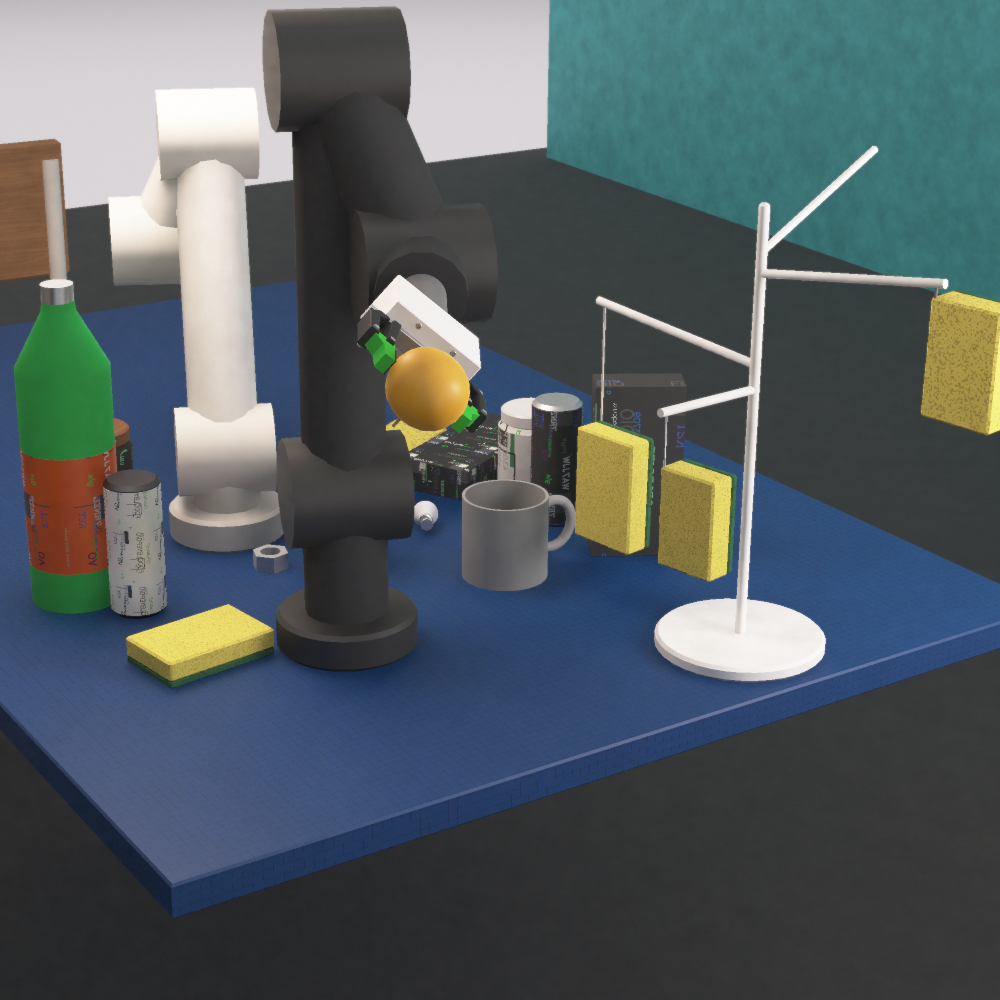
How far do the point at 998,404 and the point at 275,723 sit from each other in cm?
65.5

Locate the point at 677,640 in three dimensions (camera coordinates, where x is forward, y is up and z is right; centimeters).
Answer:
(187.2, -12.8, 16.2)

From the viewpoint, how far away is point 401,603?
1.892 metres

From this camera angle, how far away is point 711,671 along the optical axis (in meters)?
1.826

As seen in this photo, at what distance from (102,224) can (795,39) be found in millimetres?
2179

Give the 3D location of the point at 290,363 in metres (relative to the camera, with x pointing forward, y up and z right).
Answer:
(2.682, 0.178, -0.274)

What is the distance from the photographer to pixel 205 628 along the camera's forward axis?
1860 millimetres

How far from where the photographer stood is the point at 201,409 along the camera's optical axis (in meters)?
2.072

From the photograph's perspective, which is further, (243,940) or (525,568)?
(243,940)

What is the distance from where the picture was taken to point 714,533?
1.725 meters

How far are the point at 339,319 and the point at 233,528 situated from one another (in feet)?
1.313

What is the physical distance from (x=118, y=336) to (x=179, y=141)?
78.8 centimetres

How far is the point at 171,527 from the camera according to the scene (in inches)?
83.17

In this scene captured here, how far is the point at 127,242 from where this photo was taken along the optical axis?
2084 millimetres

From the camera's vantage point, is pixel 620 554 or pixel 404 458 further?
pixel 620 554

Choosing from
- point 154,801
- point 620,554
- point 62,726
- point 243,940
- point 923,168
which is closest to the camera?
point 154,801

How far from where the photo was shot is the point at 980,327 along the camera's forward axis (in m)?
1.617

